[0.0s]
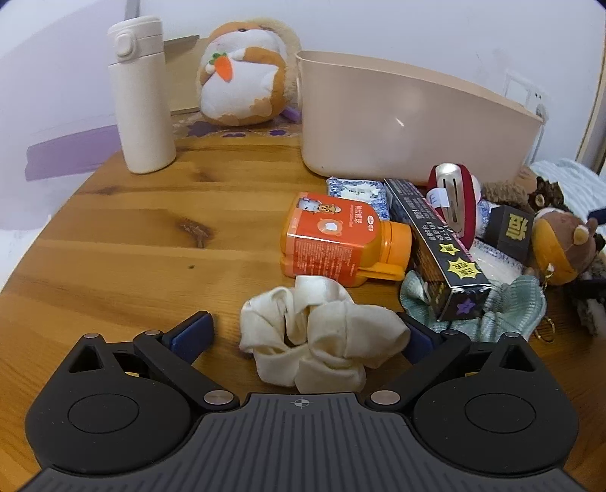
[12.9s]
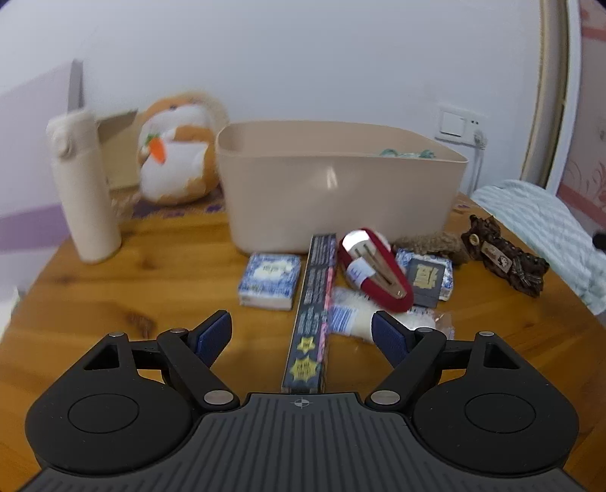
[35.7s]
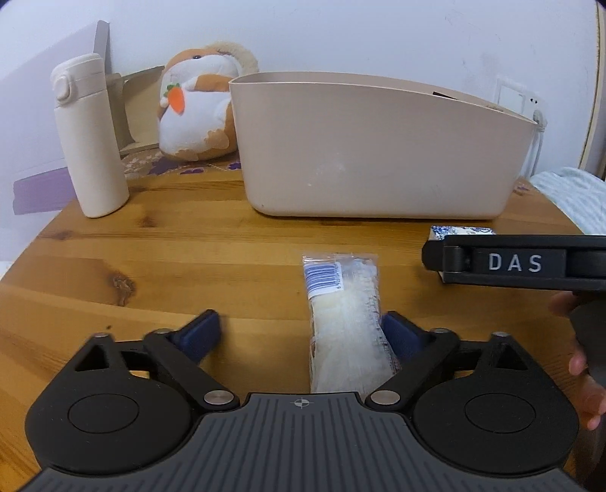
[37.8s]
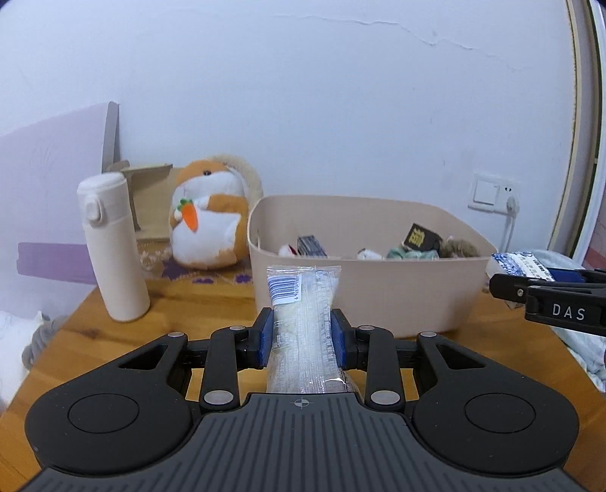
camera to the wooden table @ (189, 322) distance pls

32.5 cm

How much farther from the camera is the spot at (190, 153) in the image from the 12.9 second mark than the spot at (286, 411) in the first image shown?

30.0 cm

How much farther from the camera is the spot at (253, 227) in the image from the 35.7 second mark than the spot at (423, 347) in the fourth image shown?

15.7 cm

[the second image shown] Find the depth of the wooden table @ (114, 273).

27.2 cm

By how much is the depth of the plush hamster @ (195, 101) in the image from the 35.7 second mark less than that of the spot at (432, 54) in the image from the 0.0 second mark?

12.4 cm

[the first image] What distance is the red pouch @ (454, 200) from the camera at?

20.4 cm

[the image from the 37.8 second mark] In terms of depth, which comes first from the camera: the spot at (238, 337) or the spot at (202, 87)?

the spot at (238, 337)

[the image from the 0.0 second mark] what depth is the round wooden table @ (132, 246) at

19.8 cm

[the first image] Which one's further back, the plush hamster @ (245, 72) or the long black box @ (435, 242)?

the plush hamster

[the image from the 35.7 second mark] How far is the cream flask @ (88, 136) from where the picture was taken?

20.7 cm

